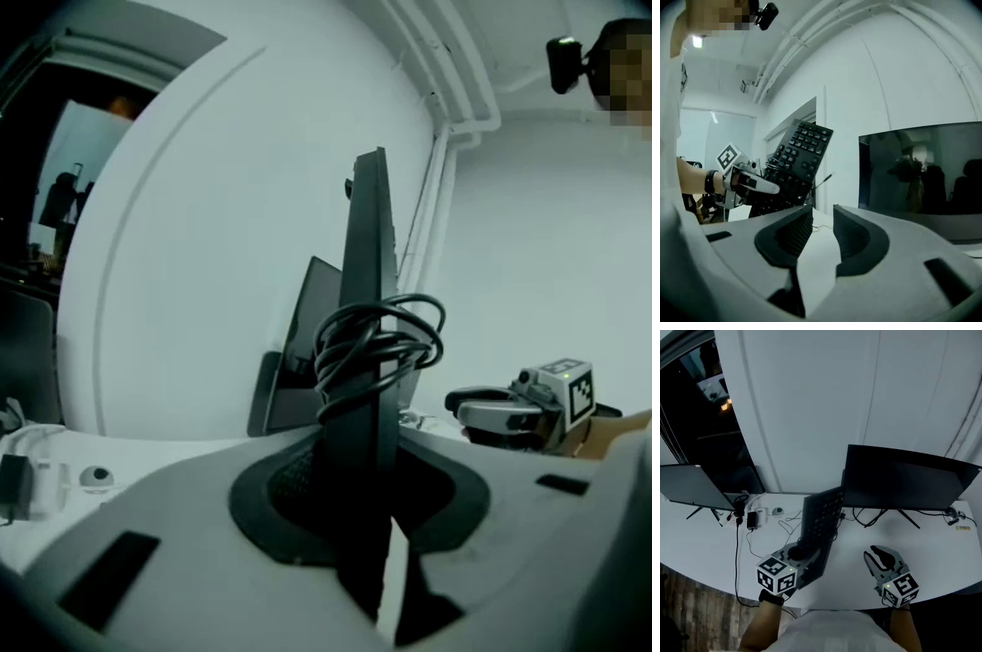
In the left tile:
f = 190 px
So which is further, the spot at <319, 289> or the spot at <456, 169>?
the spot at <456, 169>
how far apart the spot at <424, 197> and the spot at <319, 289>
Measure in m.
1.007 metres
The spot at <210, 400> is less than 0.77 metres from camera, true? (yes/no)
yes
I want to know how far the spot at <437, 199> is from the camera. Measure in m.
0.996 metres
